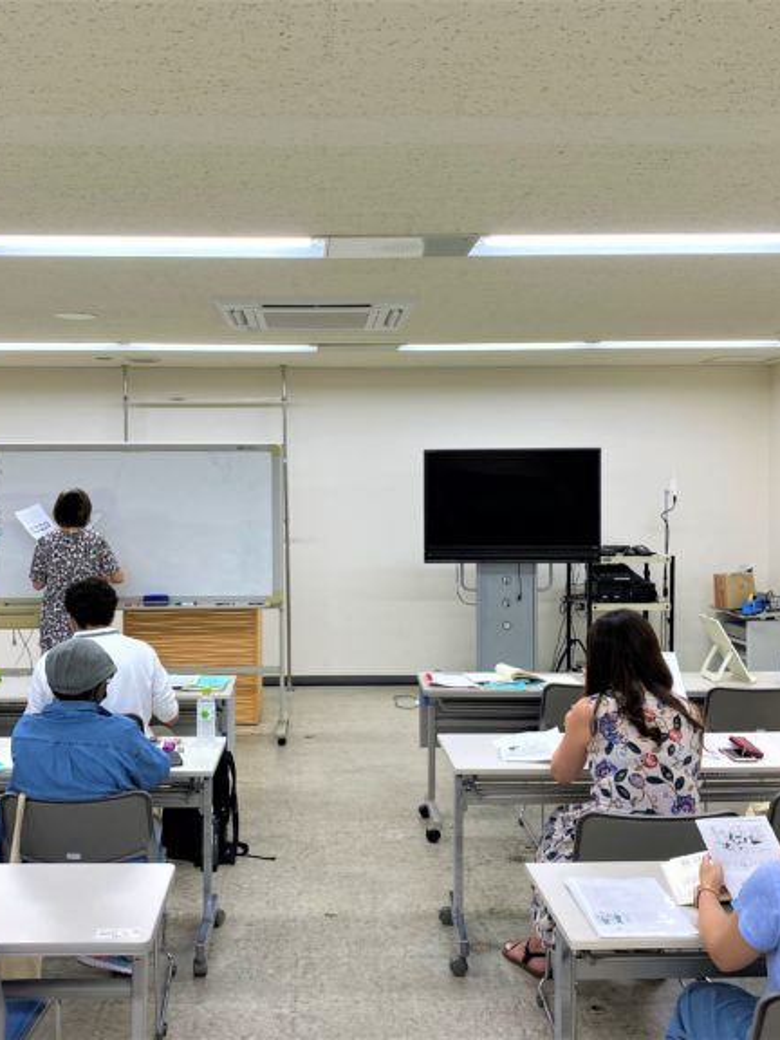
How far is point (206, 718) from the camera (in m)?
3.39
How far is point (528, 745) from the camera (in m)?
3.12
